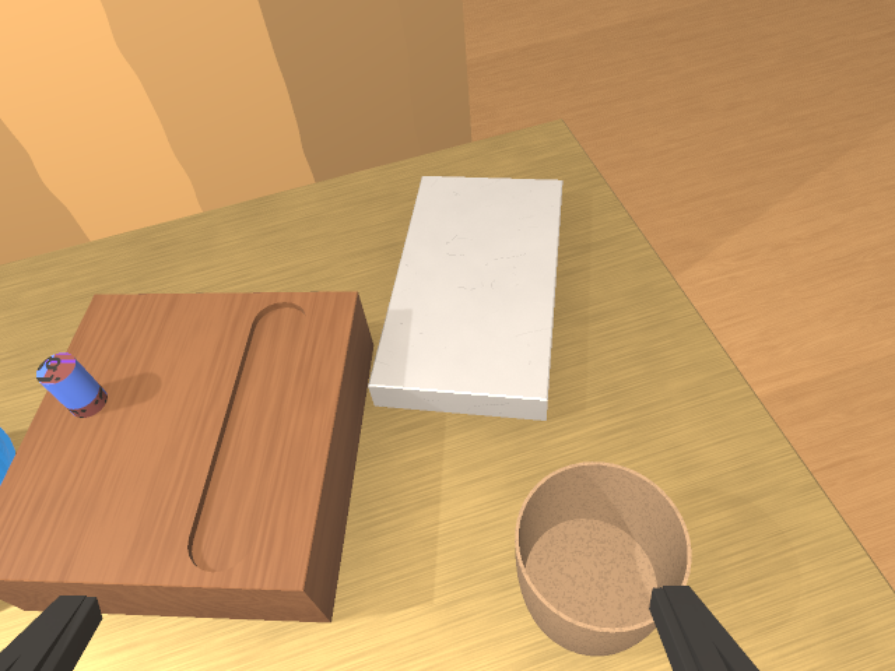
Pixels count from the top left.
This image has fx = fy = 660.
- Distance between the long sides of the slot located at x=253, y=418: 2.9 centimetres
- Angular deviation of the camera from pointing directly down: 37 degrees
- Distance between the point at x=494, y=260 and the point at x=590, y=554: 17.6 centimetres
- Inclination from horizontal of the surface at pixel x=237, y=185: 90 degrees
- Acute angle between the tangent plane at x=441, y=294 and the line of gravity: 90 degrees
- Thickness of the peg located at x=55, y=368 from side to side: 1.8 centimetres
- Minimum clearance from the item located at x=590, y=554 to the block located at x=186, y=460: 8.3 centimetres
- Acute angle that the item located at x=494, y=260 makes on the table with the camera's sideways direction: 82 degrees
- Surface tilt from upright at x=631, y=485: 0 degrees
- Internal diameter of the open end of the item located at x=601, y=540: 6.4 centimetres
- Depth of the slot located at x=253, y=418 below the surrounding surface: 0.5 centimetres
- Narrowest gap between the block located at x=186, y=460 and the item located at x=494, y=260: 0.6 centimetres
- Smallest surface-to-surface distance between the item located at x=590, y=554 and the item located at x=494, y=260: 5.3 centimetres
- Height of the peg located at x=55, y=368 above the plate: 3.0 centimetres
